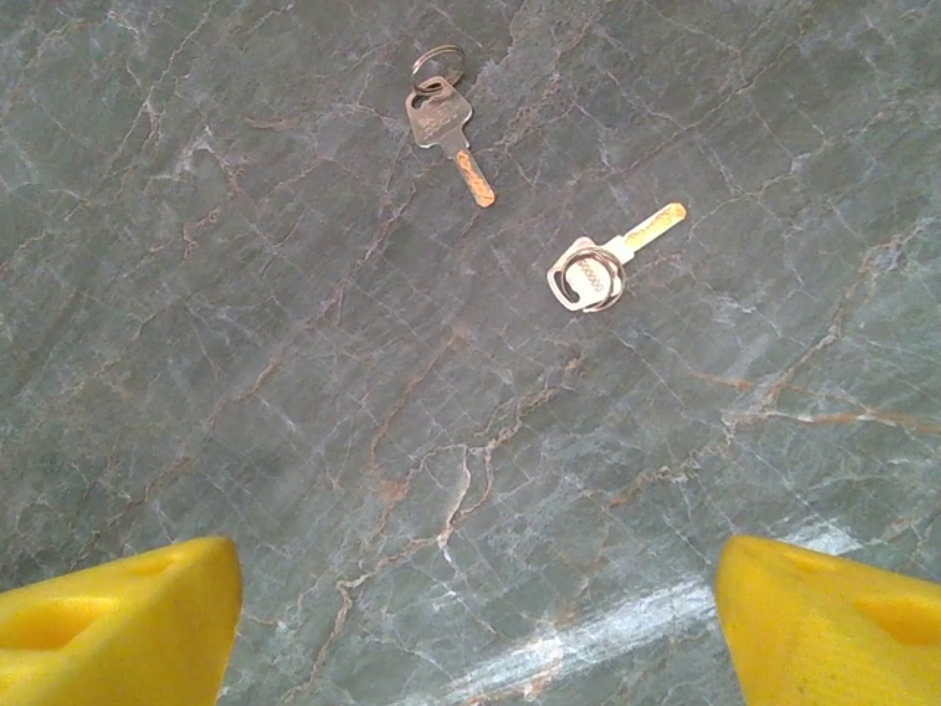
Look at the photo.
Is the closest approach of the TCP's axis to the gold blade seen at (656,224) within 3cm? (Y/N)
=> N.
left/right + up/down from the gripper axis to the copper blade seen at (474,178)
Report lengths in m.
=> Left by 0.001m, up by 0.035m.
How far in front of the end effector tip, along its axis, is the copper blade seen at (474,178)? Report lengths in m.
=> 0.152m.
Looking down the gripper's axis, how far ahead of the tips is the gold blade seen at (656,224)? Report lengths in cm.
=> 13.1cm.
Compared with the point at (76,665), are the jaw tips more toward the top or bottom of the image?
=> Top.
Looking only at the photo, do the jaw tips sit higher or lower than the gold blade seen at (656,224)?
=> Lower.
